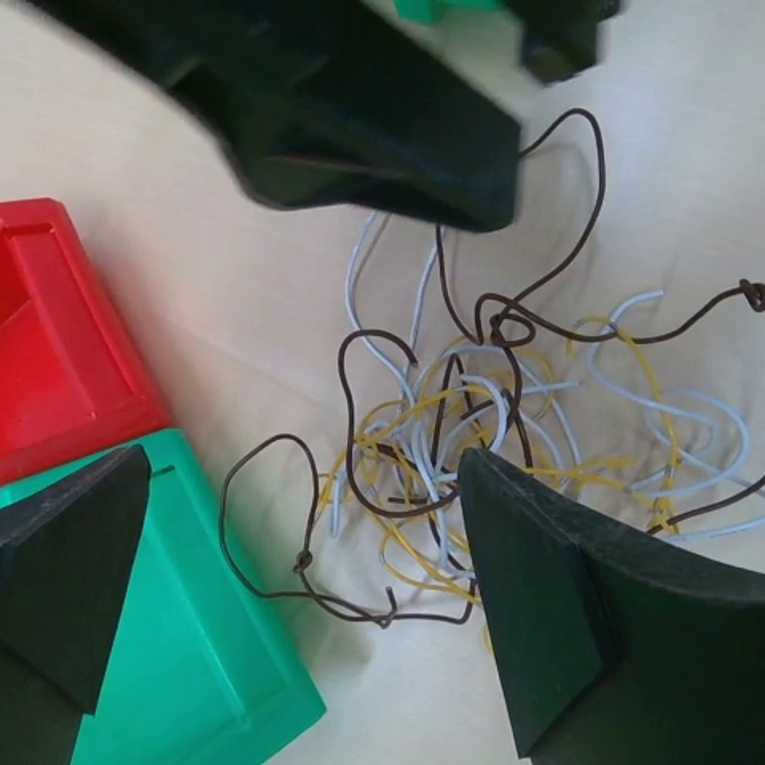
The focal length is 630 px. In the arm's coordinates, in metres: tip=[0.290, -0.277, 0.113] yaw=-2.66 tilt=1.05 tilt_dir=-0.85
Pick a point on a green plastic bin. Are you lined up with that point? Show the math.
Green plastic bin: at (160, 716)
Going straight down, the gripper lands at: (404, 460)
Offset right in the picture ≈ -0.113 m
Offset up in the picture ≈ -0.109 m
Picture right, in the arm's axes = (cos(yaw), sin(yaw)) = (cos(-2.66), sin(-2.66)) = (-0.886, -0.463)
Picture up, in the arm's axes = (-sin(yaw), cos(yaw)) = (0.463, -0.886)
Move = offset right · picture right + offset up · picture up = -0.113 · (-0.886, -0.463) + (-0.109) · (0.463, -0.886) = (0.050, 0.149) m
New position = tip + move = (0.290, -0.277) + (0.050, 0.149) = (0.340, -0.128) m
Length of the move = √(0.050² + 0.149²) = 0.157 m
Lined up (within 0.02 m)? 0.157 ≥ 0.02, so no
